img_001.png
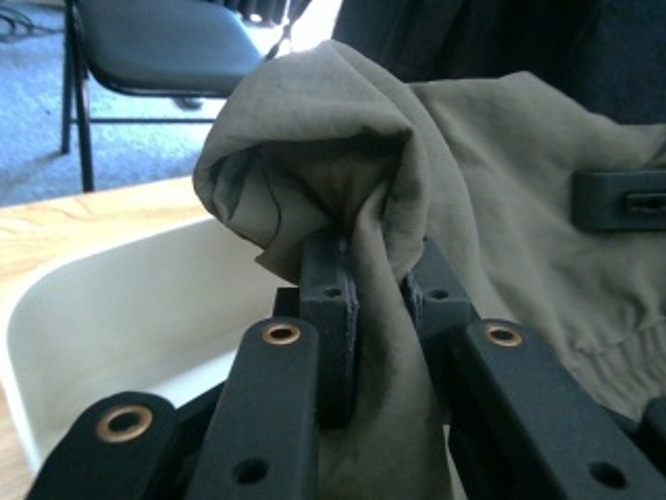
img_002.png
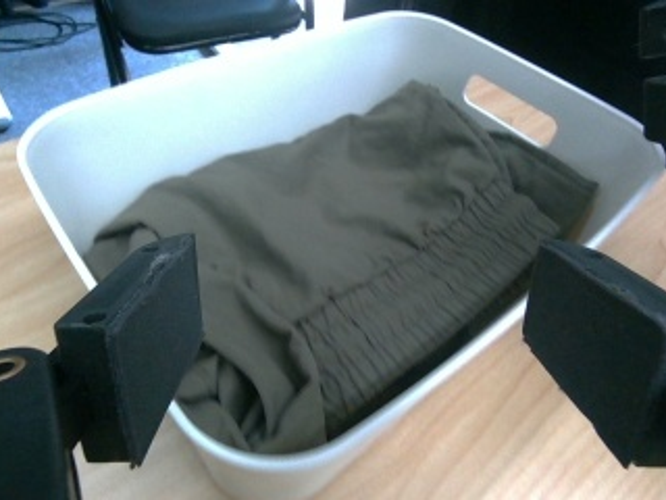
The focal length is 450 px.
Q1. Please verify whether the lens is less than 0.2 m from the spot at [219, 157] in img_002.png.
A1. no

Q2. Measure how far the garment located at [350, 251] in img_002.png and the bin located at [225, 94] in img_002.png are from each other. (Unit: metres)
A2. 0.117 m

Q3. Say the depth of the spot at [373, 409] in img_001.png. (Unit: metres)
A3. 0.076 m

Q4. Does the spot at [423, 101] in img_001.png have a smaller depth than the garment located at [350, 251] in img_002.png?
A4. yes

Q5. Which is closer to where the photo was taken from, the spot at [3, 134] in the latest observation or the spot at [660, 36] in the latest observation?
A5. the spot at [660, 36] in the latest observation

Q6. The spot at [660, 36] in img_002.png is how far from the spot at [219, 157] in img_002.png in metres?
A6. 0.240 m

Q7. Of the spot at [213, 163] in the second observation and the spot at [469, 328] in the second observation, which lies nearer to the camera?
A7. the spot at [469, 328] in the second observation

